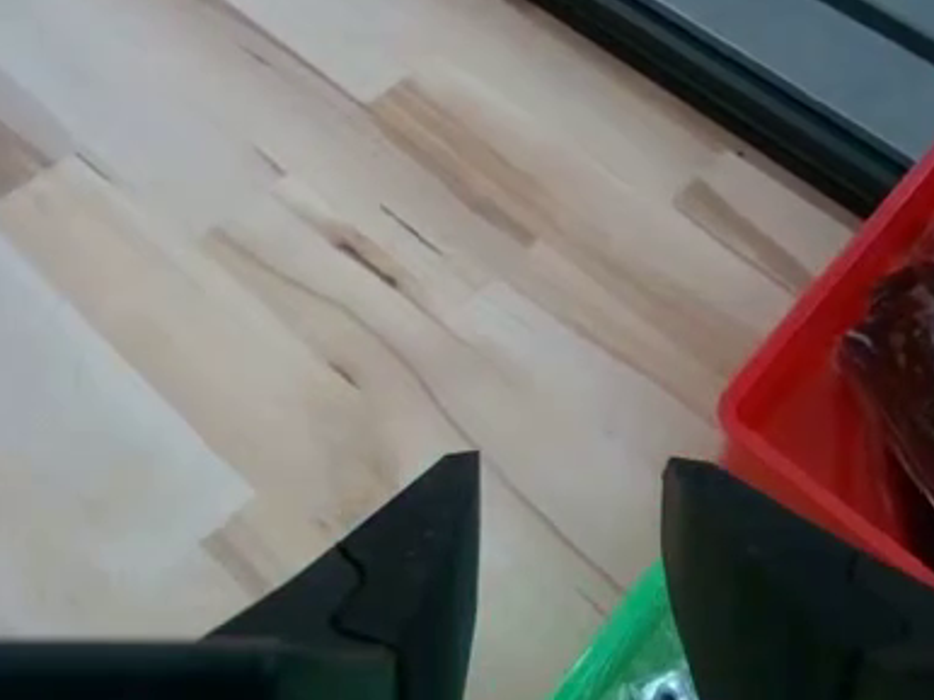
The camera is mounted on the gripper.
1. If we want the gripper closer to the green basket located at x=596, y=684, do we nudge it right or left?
Right
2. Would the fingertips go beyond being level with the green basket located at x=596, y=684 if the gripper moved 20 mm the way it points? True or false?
False
